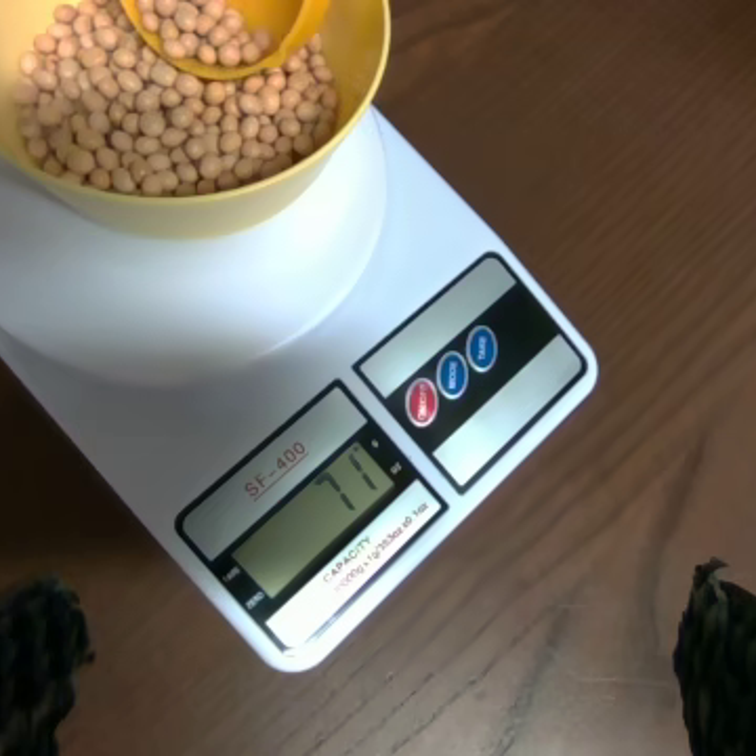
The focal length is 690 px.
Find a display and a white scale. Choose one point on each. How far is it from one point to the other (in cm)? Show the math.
Display: pixel (351, 484), depth: about 21.7 cm
White scale: pixel (305, 374), depth: about 22.0 cm
Gap across the image: about 3.8 cm
Depth gap = 22.0 - 21.7 = 0.3 cm
Straight-line distance = sqrt(gap across the image^2 + depth gap^2) = sqrt(3.8^2 + 0.3^2) = 3.8 cm
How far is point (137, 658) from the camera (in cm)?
21.0
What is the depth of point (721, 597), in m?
0.092
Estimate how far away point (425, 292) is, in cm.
23.5
